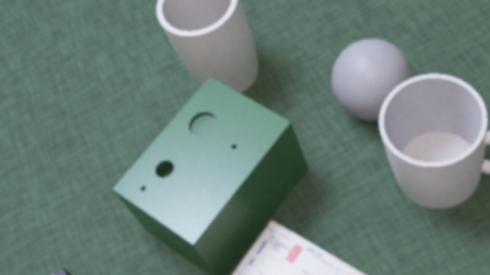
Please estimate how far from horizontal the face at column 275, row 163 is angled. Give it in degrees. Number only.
90
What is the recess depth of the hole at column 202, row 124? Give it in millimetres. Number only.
5
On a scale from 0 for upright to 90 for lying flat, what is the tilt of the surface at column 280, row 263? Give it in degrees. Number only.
90
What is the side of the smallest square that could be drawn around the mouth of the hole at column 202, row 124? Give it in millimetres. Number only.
22
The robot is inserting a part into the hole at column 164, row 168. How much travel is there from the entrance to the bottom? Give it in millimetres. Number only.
16
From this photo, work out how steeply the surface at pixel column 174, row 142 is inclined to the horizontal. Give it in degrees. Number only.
0
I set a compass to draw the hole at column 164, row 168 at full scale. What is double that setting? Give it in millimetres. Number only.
15
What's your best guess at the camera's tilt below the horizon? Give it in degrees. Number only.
57
